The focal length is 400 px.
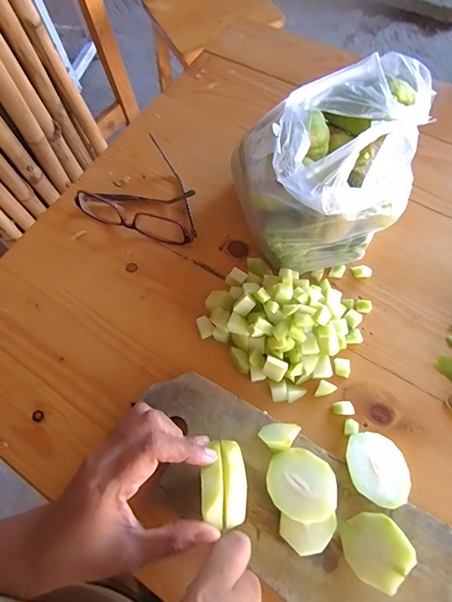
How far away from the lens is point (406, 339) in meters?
0.352

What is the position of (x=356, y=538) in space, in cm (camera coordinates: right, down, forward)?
(8.9, 16.3, 27.1)

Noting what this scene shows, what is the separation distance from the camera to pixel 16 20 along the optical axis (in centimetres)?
76.4

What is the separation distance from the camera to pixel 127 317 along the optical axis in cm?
38.1

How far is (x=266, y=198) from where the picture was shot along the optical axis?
0.338m

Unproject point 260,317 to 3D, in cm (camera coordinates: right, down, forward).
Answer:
(2.9, 1.3, 33.1)

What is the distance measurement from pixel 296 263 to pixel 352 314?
2.69 inches

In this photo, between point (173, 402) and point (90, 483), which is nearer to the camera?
point (90, 483)

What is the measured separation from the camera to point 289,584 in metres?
0.271

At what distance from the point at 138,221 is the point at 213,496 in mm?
271

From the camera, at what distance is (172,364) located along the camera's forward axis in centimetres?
36.0

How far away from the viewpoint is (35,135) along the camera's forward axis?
91.4 centimetres

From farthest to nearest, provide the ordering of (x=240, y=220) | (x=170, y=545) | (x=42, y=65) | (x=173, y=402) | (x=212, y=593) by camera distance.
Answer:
(x=42, y=65) → (x=240, y=220) → (x=173, y=402) → (x=170, y=545) → (x=212, y=593)

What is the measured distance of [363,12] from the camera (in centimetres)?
166.2

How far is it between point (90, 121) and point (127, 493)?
99.8cm

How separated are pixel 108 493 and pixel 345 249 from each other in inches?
10.14

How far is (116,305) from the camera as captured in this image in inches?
15.35

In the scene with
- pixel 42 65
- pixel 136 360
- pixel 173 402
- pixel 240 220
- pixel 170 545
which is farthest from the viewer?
pixel 42 65

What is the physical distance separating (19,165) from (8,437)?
0.799 meters

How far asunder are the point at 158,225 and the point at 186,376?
0.165 m

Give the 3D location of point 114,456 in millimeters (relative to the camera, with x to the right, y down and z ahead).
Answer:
(-71, 99, 256)

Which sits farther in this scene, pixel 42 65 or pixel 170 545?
pixel 42 65

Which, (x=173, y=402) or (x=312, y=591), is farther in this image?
(x=173, y=402)
